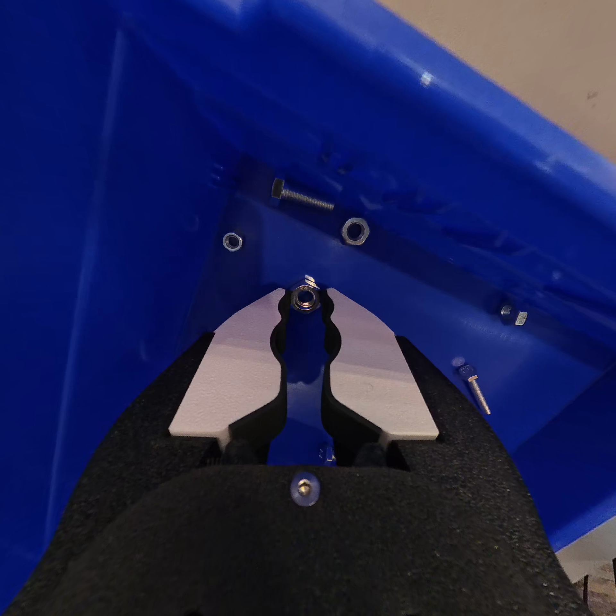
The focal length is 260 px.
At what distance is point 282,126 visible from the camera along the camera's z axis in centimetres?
6.0

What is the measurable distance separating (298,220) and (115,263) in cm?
8.3

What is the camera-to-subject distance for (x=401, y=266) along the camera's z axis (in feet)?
0.462

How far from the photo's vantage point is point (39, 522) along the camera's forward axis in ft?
0.317

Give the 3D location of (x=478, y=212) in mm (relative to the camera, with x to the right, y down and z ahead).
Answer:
(37, -21, 56)

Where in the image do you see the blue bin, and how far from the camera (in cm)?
[100,200], 5.8 cm

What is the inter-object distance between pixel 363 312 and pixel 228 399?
0.062 m

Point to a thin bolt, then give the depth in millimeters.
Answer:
[478,394], 169 millimeters

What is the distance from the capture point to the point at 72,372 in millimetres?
76

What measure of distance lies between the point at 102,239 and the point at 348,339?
0.077m

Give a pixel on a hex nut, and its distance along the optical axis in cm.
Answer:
(304,299), 14.4 cm

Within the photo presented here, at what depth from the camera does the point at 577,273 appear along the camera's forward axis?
0.062 metres

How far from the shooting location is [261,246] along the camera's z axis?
0.446ft

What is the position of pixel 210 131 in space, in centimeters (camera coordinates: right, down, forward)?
(-3.3, -6.0, 8.7)

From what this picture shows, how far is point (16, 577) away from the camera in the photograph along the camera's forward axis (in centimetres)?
9.6

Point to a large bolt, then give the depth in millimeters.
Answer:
[301, 198], 119 millimeters

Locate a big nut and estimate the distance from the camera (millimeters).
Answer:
(355,231), 132 millimeters

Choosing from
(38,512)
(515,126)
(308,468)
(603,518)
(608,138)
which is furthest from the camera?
(603,518)

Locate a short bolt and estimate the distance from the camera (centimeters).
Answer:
[513,316], 14.1 centimeters

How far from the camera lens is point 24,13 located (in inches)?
1.30

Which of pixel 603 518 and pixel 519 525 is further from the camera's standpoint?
pixel 603 518

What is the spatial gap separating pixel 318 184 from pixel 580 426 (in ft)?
0.754

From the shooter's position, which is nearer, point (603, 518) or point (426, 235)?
point (426, 235)
